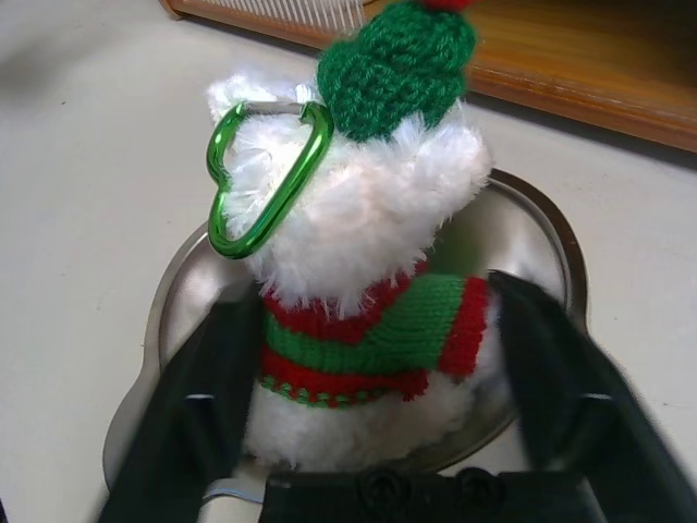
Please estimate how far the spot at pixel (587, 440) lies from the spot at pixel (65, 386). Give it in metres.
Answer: They're about 0.205 m apart.
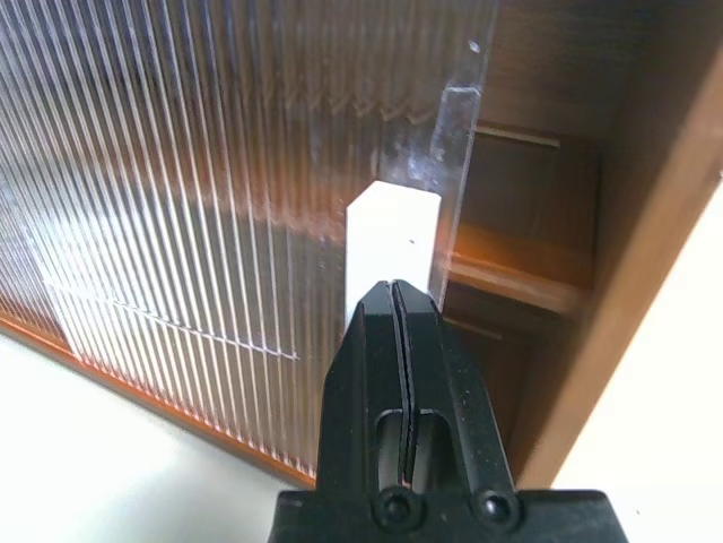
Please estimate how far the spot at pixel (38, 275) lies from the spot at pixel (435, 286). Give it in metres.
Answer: They're about 0.262 m apart.
